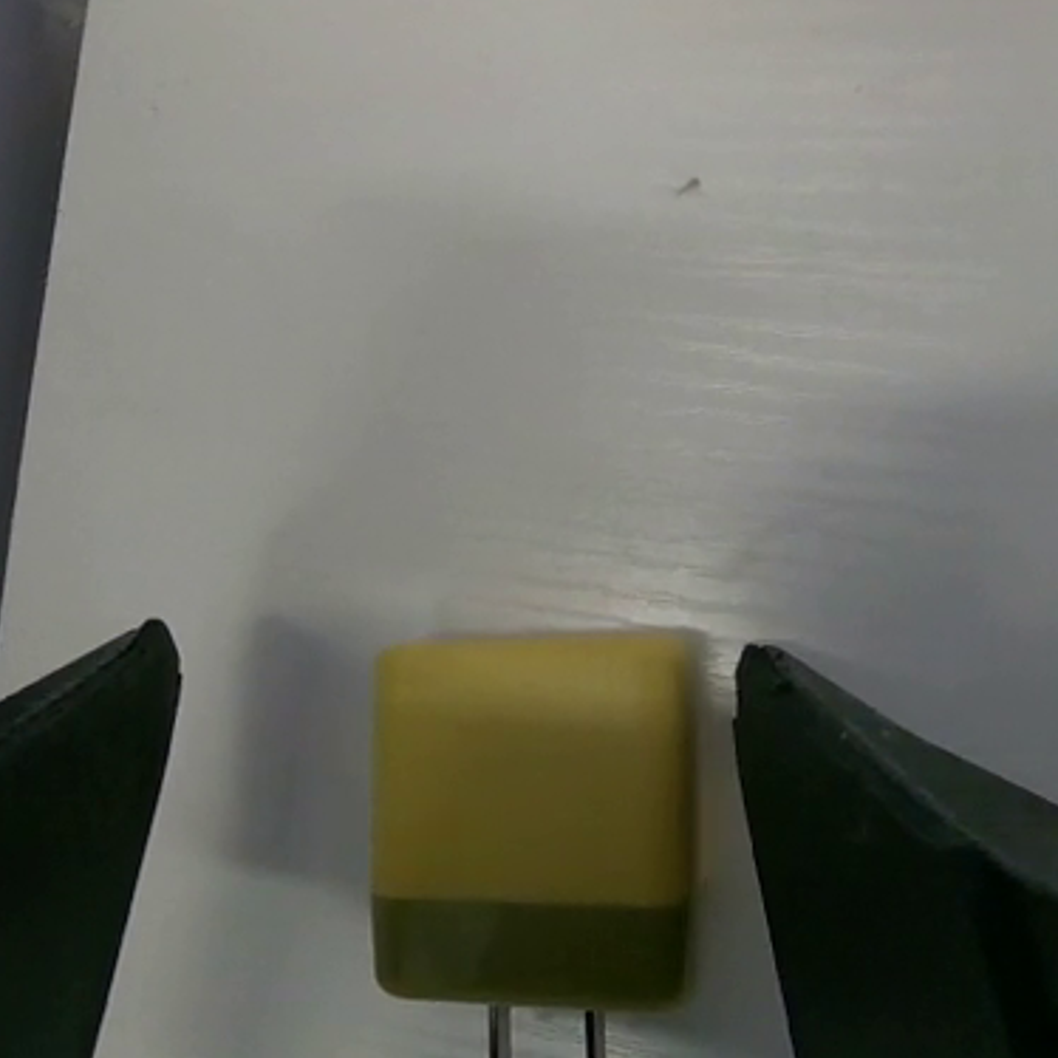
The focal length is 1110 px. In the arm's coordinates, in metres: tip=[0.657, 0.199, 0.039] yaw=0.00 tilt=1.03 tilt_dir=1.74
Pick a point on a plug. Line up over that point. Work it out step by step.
Plug: pixel (533, 813)
Going straight down, the gripper lands at: (455, 665)
Offset right in the image ~ 0.014 m
Offset up in the image ~ -0.018 m
Image right, in the arm's axes = (cos(yaw), sin(yaw)) = (cos(0.00), sin(0.00)) = (1.000, 0.000)
Image up, in the arm's axes = (-sin(yaw), cos(yaw)) = (0.000, 1.000)
Move = offset right * image right + offset up * image up = 0.014 * (1.000, 0.000) + (-0.018) * (0.000, 1.000) = (0.014, -0.018) m
Target = tip + move = (0.657, 0.199) + (0.014, -0.018) = (0.671, 0.181) m
Distance to move = sqrt(0.014**2 + (-0.018)**2) = 0.023 m
Already lined up (within 0.02 m)? 0.023 >= 0.02, so no
